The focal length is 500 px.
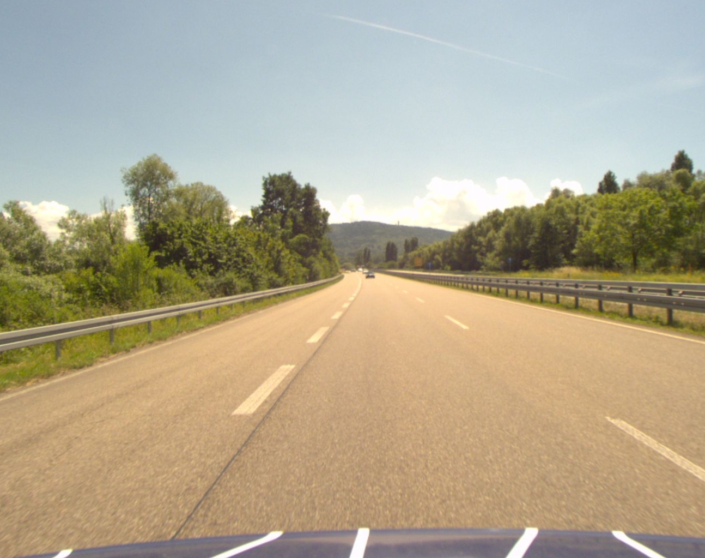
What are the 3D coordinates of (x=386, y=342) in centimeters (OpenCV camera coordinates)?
(78, 145, 1122)

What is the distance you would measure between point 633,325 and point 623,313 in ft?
9.73

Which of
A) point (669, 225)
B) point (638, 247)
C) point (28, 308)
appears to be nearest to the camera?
point (28, 308)

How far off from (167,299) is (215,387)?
15.1m

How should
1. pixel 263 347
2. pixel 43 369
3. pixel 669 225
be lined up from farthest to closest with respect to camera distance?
pixel 669 225
pixel 263 347
pixel 43 369

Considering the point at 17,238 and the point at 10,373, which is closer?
the point at 10,373

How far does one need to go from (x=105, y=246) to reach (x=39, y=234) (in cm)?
617

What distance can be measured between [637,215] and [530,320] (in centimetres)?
4666

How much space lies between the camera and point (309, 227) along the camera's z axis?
61.4m

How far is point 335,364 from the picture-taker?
907 centimetres

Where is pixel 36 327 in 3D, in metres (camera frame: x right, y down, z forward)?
(-8.25, 1.25, 13.15)

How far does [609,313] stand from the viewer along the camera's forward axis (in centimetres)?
1563

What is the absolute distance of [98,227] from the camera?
57.4 meters

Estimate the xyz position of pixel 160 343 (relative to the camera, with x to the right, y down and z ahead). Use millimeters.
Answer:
(-4902, 1666, 12848)

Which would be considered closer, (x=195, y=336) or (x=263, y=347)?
(x=263, y=347)

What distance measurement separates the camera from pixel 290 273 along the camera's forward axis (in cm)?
4190

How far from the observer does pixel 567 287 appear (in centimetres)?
2009

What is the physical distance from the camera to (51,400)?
733cm

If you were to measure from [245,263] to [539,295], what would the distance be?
60.5 feet

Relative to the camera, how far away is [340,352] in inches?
419

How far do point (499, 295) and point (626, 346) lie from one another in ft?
55.0

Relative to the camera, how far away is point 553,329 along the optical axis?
40.5 feet

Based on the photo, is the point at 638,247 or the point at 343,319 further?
the point at 638,247
